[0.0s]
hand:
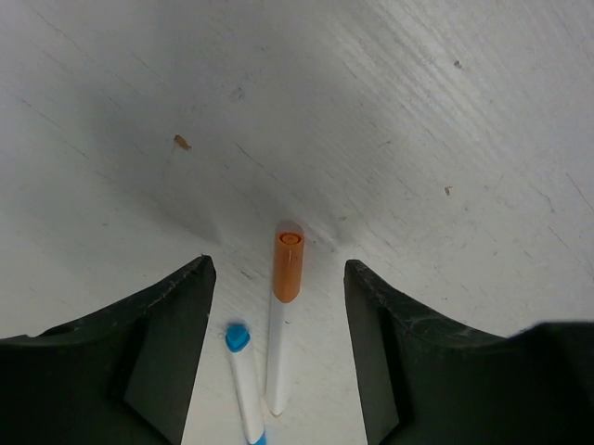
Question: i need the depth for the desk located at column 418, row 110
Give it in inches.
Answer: Measured from the camera, the desk located at column 418, row 110 is 5.1 inches away.

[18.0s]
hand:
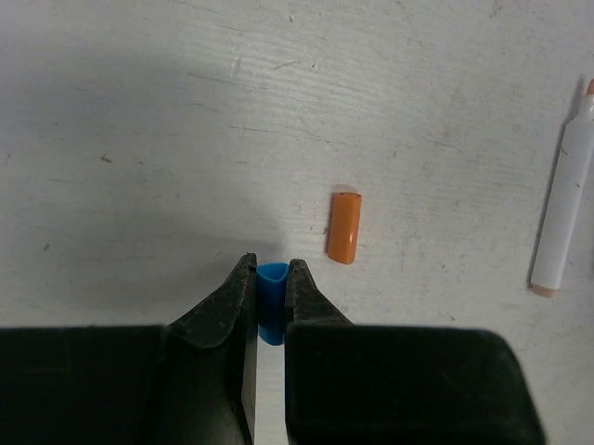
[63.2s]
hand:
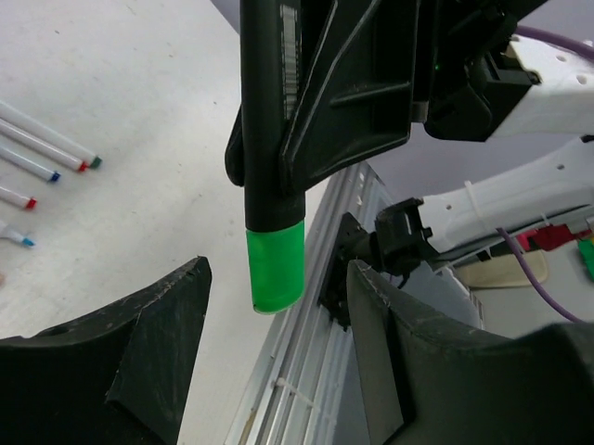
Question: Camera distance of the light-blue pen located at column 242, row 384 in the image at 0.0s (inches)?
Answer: The camera is separated from the light-blue pen located at column 242, row 384 in the image at 0.0s by 7.9 inches.

